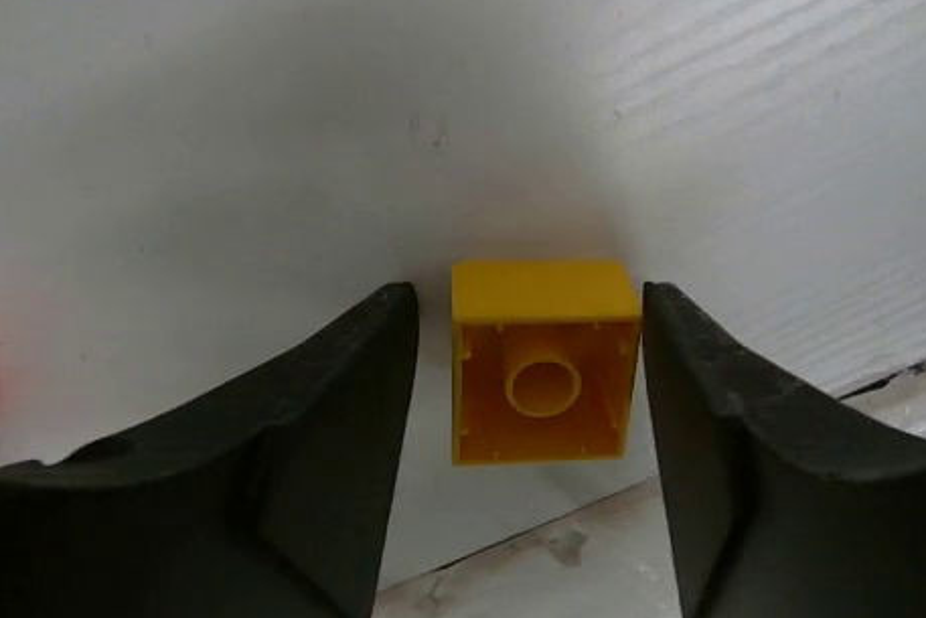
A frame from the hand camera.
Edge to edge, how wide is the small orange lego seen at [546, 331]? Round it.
It's about 3 cm across.

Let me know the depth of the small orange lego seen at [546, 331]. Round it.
The camera is 14 cm from the small orange lego seen at [546, 331].

